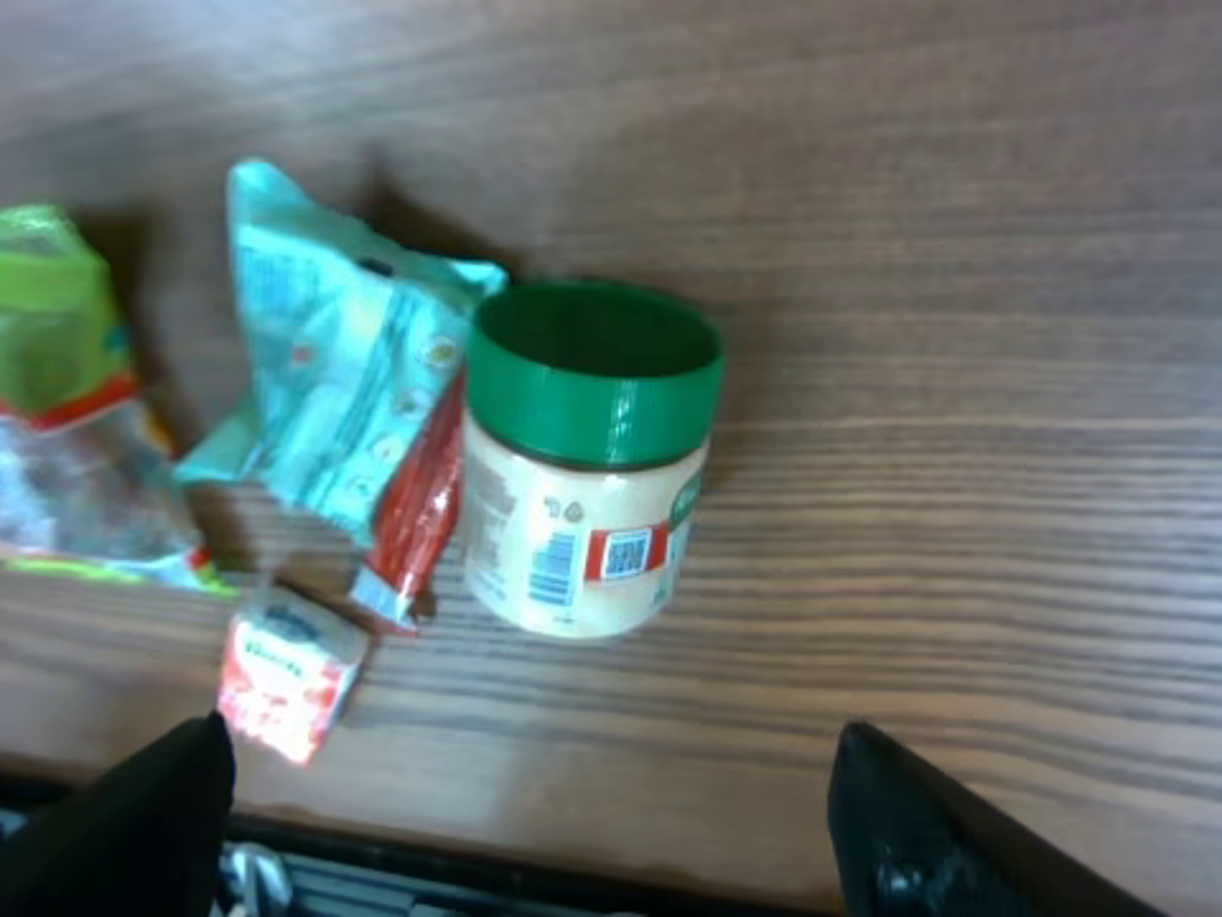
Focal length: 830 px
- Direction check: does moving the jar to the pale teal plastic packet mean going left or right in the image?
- left
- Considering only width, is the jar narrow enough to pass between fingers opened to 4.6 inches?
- yep
